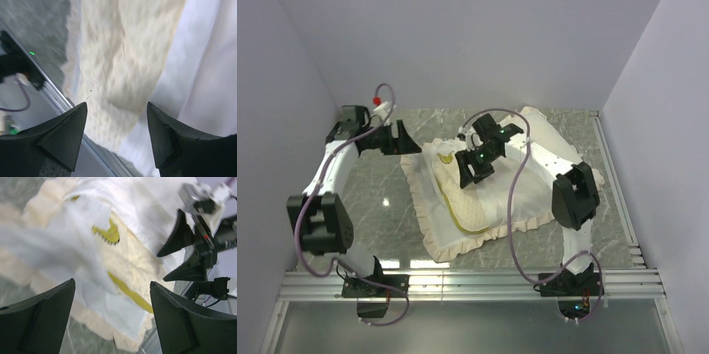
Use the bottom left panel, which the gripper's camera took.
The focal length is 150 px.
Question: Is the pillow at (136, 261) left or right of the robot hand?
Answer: right

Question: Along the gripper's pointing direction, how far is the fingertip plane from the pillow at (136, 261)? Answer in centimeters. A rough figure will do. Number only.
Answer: 13

